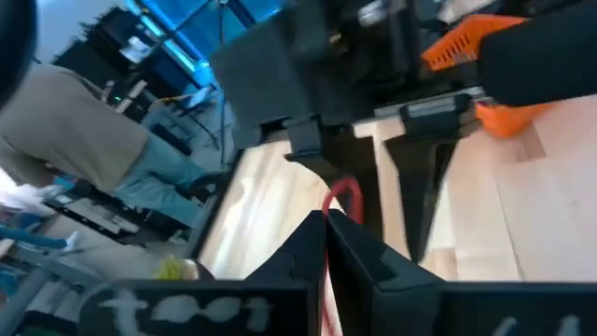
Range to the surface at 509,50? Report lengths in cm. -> 9.8
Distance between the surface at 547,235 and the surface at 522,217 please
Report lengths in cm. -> 2.2
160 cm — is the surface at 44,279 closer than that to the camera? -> no
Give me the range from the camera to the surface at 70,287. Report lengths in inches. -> 98.3
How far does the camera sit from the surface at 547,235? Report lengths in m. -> 0.236
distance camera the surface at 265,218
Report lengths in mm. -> 472
